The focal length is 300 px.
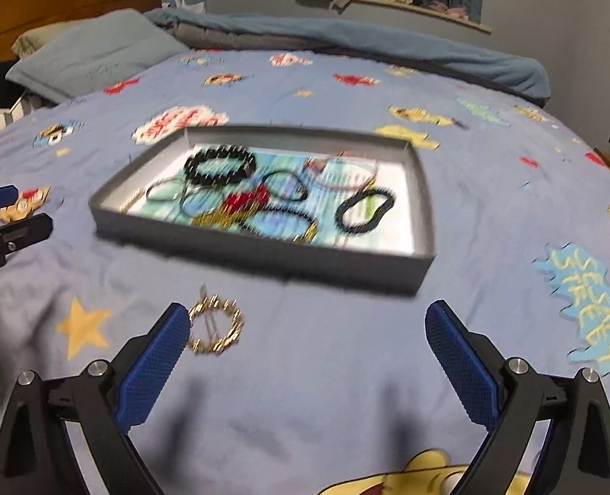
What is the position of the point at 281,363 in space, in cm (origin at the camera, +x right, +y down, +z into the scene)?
(-1.3, 6.6, 15.7)

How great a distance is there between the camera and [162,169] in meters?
0.319

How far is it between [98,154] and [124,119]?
0.143 metres

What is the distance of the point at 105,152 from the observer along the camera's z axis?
0.353 meters

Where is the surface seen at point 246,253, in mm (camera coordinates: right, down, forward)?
(-40, 4, 200)

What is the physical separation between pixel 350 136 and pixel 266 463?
316 millimetres

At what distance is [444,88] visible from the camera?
70.1 cm

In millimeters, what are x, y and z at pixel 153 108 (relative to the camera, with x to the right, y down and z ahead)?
(-304, -271, 481)

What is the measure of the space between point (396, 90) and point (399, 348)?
25.77 inches

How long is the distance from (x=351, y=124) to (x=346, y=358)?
370 mm

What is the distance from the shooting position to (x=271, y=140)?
338 mm

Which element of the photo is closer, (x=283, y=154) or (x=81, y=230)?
(x=81, y=230)

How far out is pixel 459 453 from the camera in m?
0.113

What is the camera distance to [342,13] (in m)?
1.646

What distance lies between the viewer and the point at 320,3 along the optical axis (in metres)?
1.621

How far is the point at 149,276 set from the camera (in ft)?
0.659

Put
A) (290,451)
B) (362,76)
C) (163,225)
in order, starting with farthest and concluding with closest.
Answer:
(362,76) → (163,225) → (290,451)

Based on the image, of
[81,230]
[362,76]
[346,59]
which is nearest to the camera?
[81,230]

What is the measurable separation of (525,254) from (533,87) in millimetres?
1065

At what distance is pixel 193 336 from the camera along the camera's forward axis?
0.166 metres

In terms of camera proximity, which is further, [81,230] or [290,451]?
[81,230]

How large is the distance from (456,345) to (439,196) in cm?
23.6
